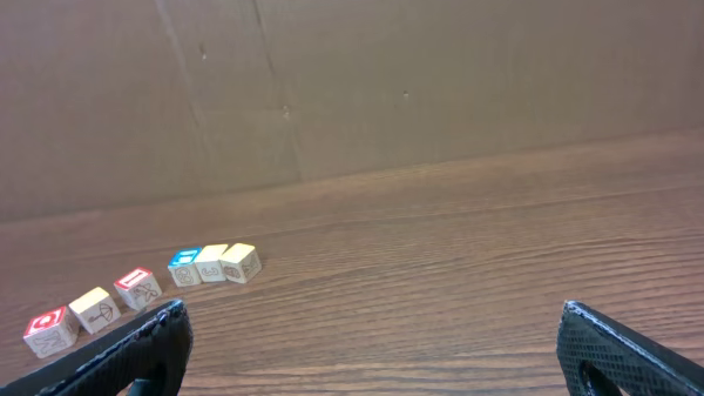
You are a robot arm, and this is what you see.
In the photo, the red-faced cube located at (51,335) is found to the left of the gripper.
Depth-wise, along the approach, the red-faced cube located at (51,335) lies in front of the fingers by 20 cm.
To face the red-faced cube located at (51,335) head-on, the arm should shift in its camera frame down.
